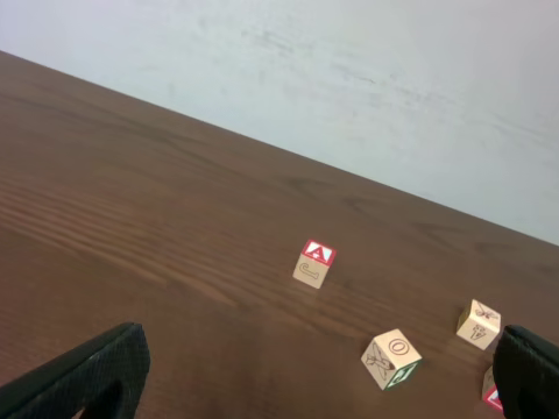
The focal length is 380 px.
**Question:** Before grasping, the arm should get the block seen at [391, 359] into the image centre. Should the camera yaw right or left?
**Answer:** right

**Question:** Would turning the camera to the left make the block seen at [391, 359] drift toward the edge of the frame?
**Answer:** yes

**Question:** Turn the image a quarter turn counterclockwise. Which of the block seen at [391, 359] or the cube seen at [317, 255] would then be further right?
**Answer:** the block

